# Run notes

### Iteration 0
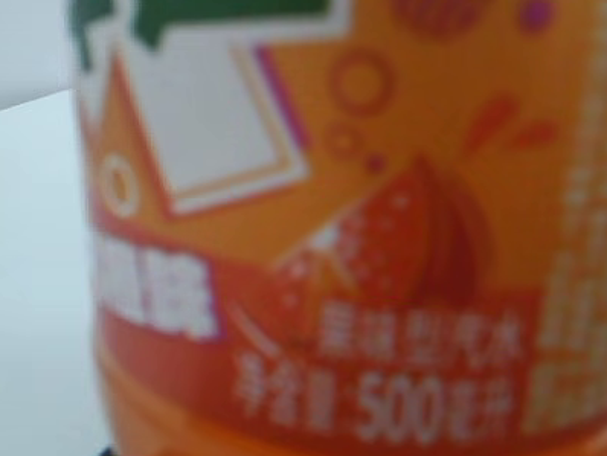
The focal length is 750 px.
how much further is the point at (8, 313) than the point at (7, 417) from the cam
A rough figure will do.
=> Around 63 mm
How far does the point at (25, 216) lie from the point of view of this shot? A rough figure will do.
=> Around 426 mm
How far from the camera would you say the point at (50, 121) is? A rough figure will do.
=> Around 575 mm

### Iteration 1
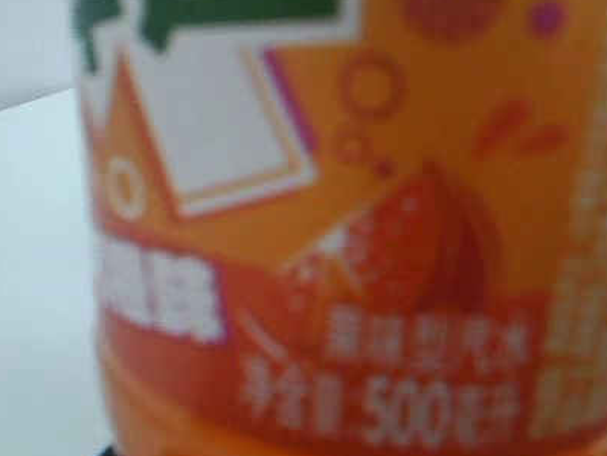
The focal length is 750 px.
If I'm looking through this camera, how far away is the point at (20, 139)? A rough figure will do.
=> Around 537 mm
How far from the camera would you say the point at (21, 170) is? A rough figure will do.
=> Around 485 mm
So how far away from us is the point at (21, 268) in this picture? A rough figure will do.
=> Around 374 mm
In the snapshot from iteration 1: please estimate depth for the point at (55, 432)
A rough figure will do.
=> Around 271 mm
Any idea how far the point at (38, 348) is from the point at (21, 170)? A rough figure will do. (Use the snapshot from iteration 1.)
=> Around 202 mm
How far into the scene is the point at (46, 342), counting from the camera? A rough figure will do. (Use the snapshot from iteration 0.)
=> Around 320 mm
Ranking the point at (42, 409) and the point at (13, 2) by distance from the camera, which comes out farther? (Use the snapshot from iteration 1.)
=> The point at (13, 2)
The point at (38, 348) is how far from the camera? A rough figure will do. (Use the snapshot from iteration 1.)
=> Around 316 mm
